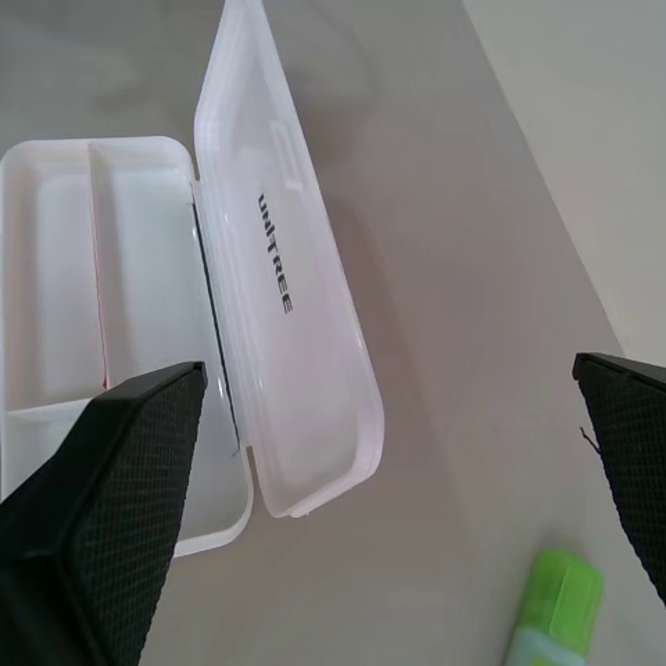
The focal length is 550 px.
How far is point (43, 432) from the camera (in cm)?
21.7
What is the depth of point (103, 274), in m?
0.251
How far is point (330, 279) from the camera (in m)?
0.154
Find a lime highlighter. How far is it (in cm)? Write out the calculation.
Position in the image: (564, 593)
Opposite edges: (521, 604), (592, 624)
Span in pixels = sqrt((592 - 521)^2 + (624 - 604)^2) = 74 px
Real span ≈ 2.8 cm
Depth = focal length * real span / span in pixels = 550 * 2.8 / 74 = 20.8 cm
